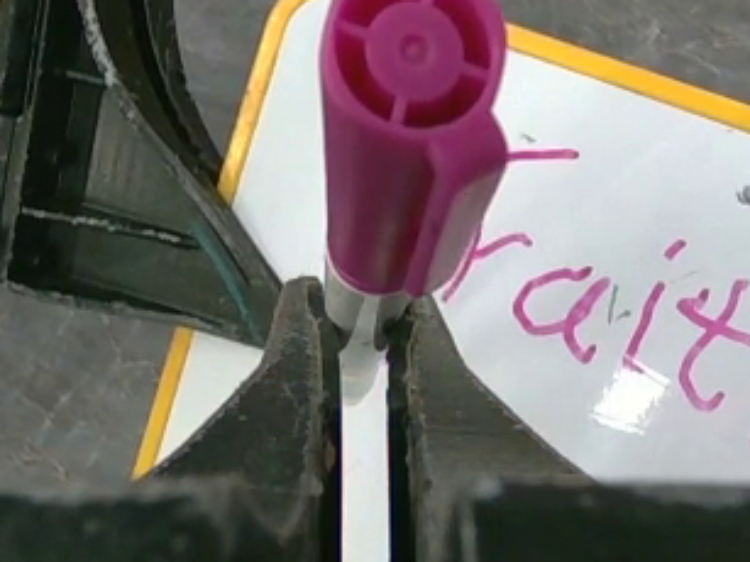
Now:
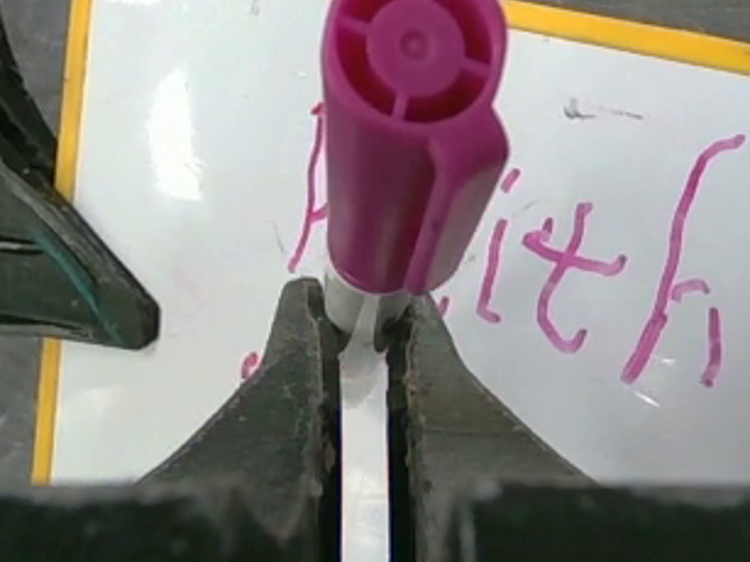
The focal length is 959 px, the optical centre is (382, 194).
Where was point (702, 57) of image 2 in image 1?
out of view
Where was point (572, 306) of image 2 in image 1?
[715, 370]
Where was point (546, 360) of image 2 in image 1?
[681, 415]
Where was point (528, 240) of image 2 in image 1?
[683, 305]
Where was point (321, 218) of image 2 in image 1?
[482, 257]
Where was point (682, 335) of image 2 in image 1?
out of view
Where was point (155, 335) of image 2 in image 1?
hidden
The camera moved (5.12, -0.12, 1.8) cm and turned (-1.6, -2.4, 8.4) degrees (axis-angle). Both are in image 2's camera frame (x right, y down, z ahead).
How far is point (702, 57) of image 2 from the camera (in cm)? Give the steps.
Same point in image 1: out of view, so can't triangulate
Estimated depth ≈ 18.2 cm
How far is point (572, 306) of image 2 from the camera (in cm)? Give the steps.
Same point in image 1: (715, 370)
Lens distortion: small
With the camera's turn undone = (715, 370) rotated by (1.6, 2.4, -8.4) degrees = (780, 291)
Shift in x = 780 - 572 = 208 px
Pixels from centre = 780 - 382 = 398 px
Depth = (focal length · move right - pixels from centre · move ahead) / shift = (959 · 5.12 - 398 · 1.8) / 208 = (4910.08 - 716.4) / 208 = 4193.68 / 208 = 20.2 cm
